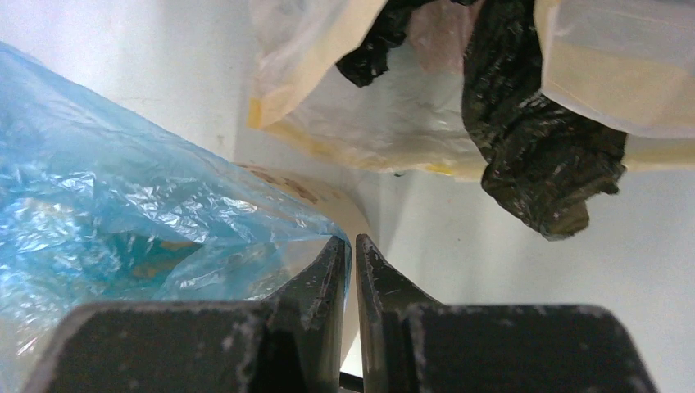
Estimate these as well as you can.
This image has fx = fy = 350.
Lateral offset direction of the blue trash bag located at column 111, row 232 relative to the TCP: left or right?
Left
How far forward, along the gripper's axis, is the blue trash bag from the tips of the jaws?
3.6 cm
